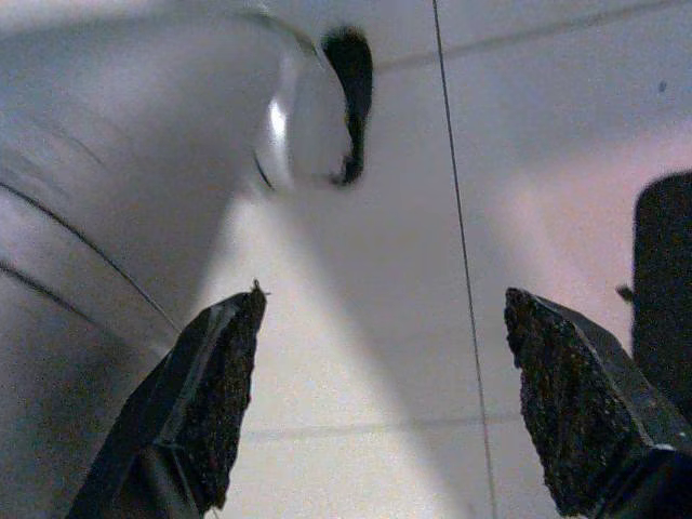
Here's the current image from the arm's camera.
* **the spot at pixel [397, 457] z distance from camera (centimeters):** 82.7
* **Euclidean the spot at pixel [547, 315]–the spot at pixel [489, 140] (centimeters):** 53.3
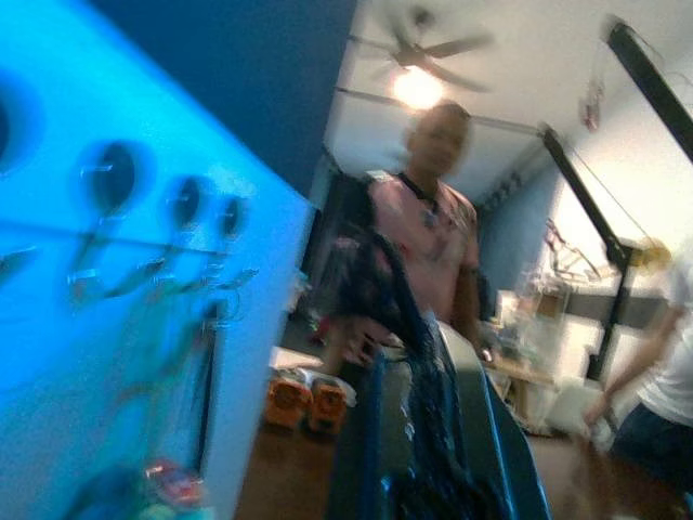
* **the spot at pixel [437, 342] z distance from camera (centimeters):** 9.7
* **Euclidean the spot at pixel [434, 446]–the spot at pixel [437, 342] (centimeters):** 2.7
